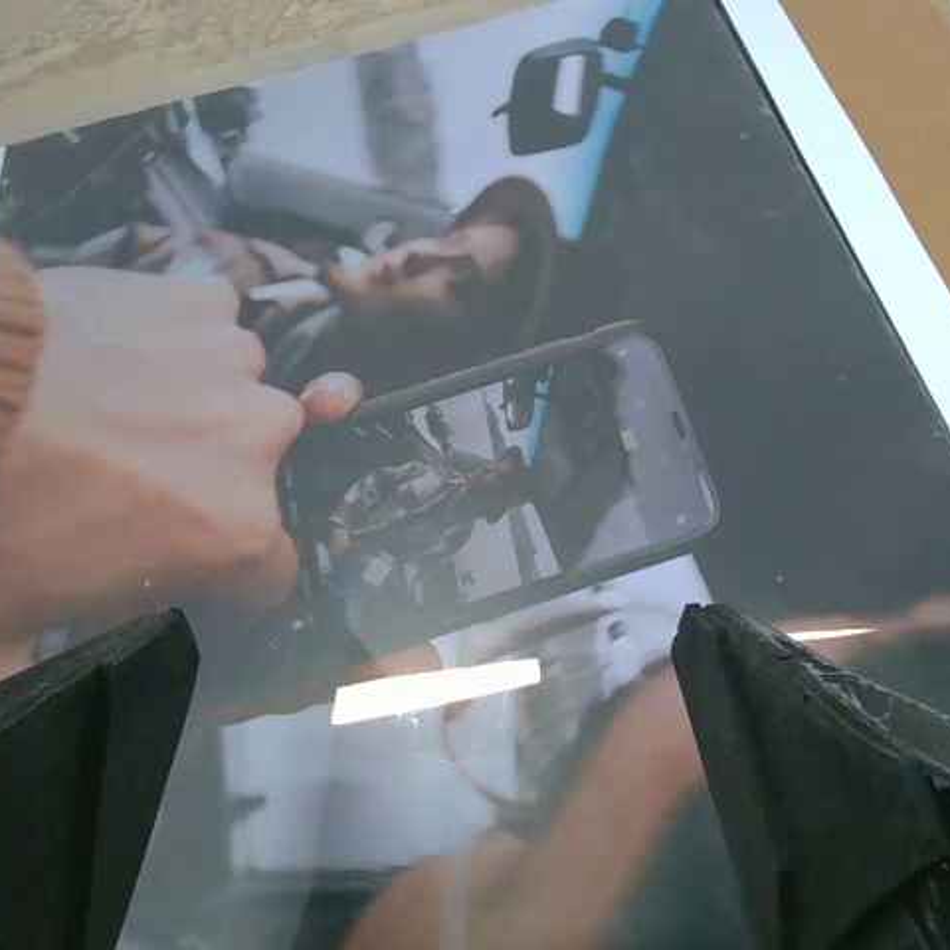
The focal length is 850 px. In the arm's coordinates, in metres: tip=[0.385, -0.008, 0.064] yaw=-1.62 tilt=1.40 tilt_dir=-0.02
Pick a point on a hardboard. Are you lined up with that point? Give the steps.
Hardboard: at (0, 70)
Spot straight below the gripper: (485, 708)
Gap right in the picture ~ -0.203 m
Gap up in the picture ~ 0.277 m
Picture right, in the arm's axes = (cos(yaw), sin(yaw)) = (cos(-1.62), sin(-1.62)) = (-0.049, -0.999)
Picture up, in the arm's axes = (-sin(yaw), cos(yaw)) = (0.999, -0.049)
Move = gap right * picture right + gap up * picture up = -0.203 * (-0.049, -0.999) + 0.277 * (0.999, -0.049) = (0.287, 0.189) m
Goal = tip + move = (0.385, -0.008) + (0.287, 0.189) = (0.672, 0.181) m
Distance to move = sqrt(0.287**2 + 0.189**2) = 0.344 m
Lined up (within 0.02 m)? 0.344 >= 0.02, so no
